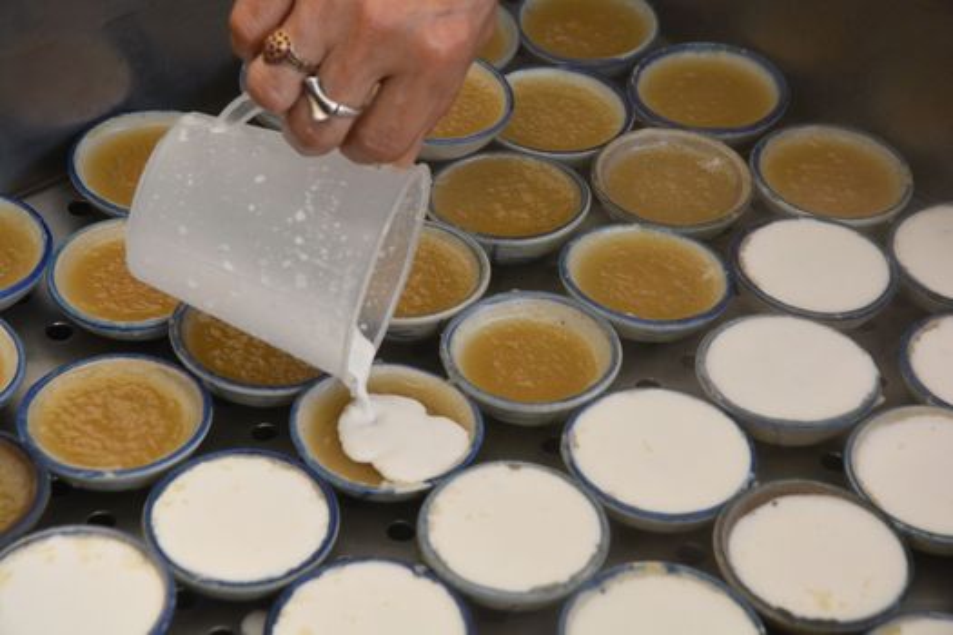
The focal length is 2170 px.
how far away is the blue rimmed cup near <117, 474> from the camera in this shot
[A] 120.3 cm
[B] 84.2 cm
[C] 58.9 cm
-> B
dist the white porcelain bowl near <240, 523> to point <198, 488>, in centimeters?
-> 2.3 cm
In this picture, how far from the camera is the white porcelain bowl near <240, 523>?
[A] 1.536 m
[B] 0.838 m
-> B
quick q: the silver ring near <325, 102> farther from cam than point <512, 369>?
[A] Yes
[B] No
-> B
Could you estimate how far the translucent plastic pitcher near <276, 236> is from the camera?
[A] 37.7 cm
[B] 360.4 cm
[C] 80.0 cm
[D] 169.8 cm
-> C
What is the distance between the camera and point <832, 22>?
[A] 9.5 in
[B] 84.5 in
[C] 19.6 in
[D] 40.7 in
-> D
